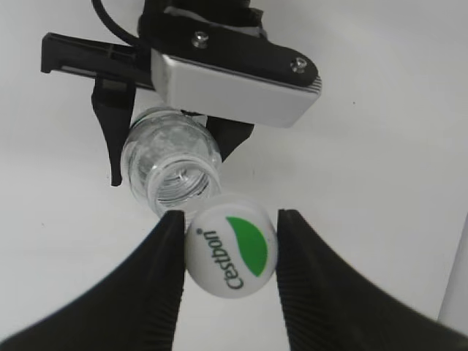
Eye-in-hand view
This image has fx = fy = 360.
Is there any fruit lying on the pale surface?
No, there is no fruit in view.
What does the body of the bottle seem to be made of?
Clear plastic
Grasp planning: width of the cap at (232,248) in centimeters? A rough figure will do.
~3 centimeters
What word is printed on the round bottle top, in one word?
Cestbon
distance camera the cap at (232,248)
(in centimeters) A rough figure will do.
~10 centimeters
